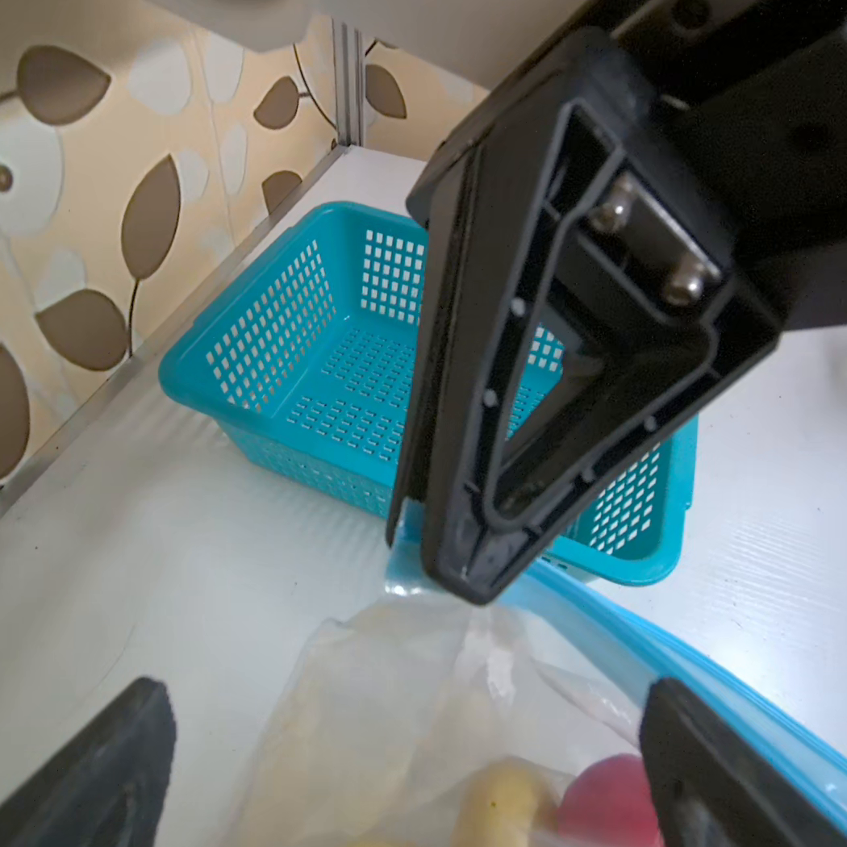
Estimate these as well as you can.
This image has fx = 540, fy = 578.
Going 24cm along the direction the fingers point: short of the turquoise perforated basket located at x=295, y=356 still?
Yes.

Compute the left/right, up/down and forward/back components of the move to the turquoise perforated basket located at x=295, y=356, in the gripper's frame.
Left by 10.0cm, down by 10.3cm and forward by 40.6cm.

